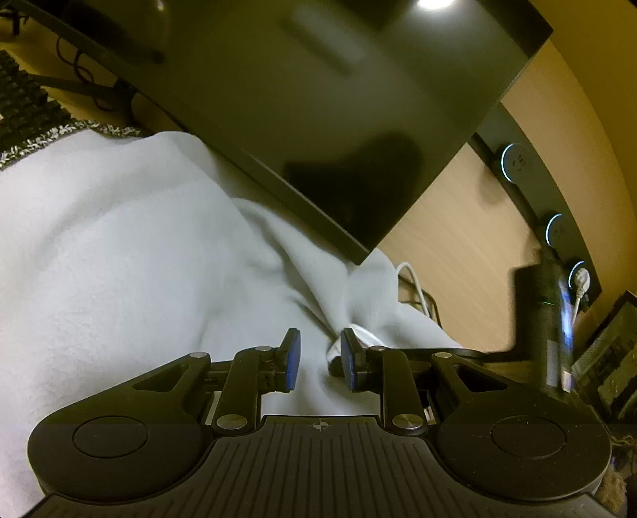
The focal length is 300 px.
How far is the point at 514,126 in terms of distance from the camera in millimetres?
345

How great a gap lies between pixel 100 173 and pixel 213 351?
13.1 centimetres

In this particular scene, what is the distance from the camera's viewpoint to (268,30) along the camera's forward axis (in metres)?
0.202

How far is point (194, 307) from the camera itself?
0.511 ft

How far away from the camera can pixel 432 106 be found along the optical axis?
23.9cm

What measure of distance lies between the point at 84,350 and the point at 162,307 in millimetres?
50

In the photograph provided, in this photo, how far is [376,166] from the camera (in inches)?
10.07

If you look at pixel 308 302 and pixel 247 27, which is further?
pixel 308 302

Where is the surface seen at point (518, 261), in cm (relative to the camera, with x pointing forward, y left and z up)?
(44.6, -34.9, 0.7)

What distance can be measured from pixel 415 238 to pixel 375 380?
0.366 meters

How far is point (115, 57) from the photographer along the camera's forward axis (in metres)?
0.189

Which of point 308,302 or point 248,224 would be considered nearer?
point 248,224

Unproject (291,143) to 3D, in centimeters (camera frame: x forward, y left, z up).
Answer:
(24.4, 2.6, 10.6)

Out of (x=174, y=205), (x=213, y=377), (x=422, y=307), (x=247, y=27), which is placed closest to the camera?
(x=213, y=377)

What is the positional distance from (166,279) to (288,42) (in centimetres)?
21.9

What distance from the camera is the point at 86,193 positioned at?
124 millimetres

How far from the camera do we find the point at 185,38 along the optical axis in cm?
19.4

